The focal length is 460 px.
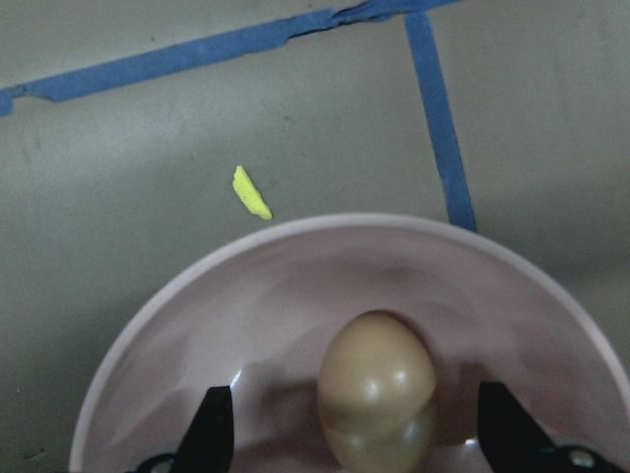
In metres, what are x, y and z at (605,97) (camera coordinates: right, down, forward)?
(0.110, -0.053, 0.174)

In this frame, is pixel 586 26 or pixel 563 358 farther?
pixel 586 26

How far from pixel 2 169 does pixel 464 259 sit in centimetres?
17.1

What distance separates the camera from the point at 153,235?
0.175 m

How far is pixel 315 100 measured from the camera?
172mm

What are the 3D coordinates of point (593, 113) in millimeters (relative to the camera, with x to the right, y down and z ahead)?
(105, -47, 174)

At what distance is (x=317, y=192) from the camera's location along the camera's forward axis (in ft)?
0.570

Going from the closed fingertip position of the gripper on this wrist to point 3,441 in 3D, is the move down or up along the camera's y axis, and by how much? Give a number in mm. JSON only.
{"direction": "down", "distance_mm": 25}

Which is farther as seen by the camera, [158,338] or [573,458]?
[158,338]

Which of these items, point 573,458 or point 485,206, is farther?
point 485,206

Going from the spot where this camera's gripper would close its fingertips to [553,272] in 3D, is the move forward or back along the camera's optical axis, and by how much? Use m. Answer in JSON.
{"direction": "forward", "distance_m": 0.019}

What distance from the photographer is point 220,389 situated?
142mm

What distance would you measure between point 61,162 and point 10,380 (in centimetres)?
9.0

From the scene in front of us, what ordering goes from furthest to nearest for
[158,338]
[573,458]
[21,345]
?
[21,345], [158,338], [573,458]

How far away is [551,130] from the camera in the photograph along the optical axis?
17.4cm

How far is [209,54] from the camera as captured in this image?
17.0 cm

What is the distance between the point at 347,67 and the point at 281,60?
0.083 ft

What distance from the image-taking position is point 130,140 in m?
0.173

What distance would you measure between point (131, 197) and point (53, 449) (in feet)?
0.355

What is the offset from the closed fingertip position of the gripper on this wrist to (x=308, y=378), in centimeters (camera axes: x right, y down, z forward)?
(-1.6, -0.4, 1.4)

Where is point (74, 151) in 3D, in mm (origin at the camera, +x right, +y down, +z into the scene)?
(-93, -32, 173)

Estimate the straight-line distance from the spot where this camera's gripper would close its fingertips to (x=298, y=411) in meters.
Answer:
0.026

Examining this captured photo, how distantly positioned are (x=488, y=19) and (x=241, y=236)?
124mm

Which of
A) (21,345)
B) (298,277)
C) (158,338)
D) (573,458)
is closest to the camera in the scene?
(573,458)

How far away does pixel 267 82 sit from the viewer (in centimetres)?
17.1

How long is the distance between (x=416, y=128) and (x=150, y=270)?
0.381 ft

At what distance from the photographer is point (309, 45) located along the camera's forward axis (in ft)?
0.559
